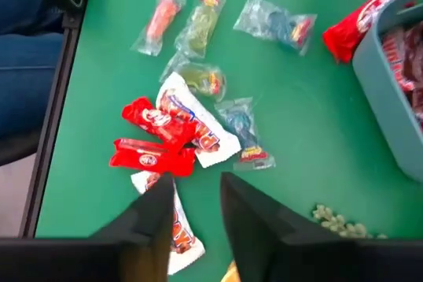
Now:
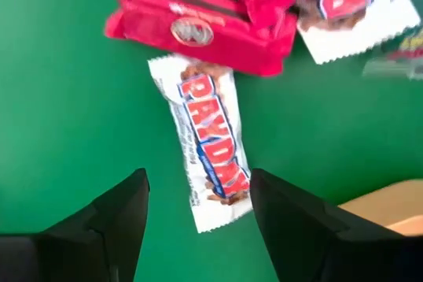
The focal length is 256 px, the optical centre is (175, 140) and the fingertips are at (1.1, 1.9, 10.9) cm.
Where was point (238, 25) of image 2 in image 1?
[166, 154]
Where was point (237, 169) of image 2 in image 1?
[180, 228]
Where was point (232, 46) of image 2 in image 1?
[165, 163]
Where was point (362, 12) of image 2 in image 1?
[217, 144]
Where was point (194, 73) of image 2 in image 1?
[153, 179]
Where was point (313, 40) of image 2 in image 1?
[202, 157]
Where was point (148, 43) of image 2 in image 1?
[129, 167]
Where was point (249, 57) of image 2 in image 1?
[173, 168]
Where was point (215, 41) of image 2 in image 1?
[157, 162]
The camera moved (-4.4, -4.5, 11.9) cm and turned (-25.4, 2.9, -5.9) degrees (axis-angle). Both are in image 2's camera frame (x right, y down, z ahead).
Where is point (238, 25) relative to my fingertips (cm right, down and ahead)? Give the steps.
Same point in image 1: (166, 154)
Lens distortion: small
With the camera's turn undone = (166, 154) rotated by (25.4, -2.9, 5.9) degrees = (156, 33)
Disparity in x = 156 - 238 = -82 px
Pixels from centre = 156 - 175 = -19 px
Depth = (focal length * move right - pixels from centre * move ahead) / disparity = (256 * (-4.4) - (-19) * 11.9) / (-82) = (-1126.4 - (-226.1)) / (-82) = -900.3 / (-82) = 11.0 cm
Right of the camera = (x - centre x) * depth / focal length = (238 - 175) * 11.0 / 256 = 2.7 cm
Down from the camera = (y - centre y) * depth / focal length = (25 - 140) * 11.0 / 256 = -4.9 cm
Offset = (right, down, depth) - fingertips = (2.7, -4.9, 11.0) - (1.1, 1.9, 10.9) = (1.6, -6.8, 0.1) cm
Would closing now pinch that exact spot? no
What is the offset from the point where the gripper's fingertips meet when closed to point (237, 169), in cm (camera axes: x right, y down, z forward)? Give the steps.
Same point in image 1: (180, 228)
Lens distortion: small
With the camera's turn undone = (180, 228) rotated by (25.4, -2.9, 5.9) degrees = (164, 111)
Disparity in x = 164 - 237 = -73 px
Pixels from centre = 164 - 175 = -11 px
Depth = (focal length * move right - pixels from centre * move ahead) / disparity = (256 * (-4.4) - (-11) * 11.9) / (-73) = (-1126.4 - (-130.9)) / (-73) = -995.5 / (-73) = 13.6 cm
Right of the camera = (x - centre x) * depth / focal length = (237 - 175) * 13.6 / 256 = 3.3 cm
Down from the camera = (y - centre y) * depth / focal length = (169 - 140) * 13.6 / 256 = 1.5 cm
Offset = (right, down, depth) - fingertips = (3.3, 1.5, 13.6) - (1.1, 1.9, 10.9) = (2.2, -0.4, 2.7) cm
Would closing now pinch that exact spot? no
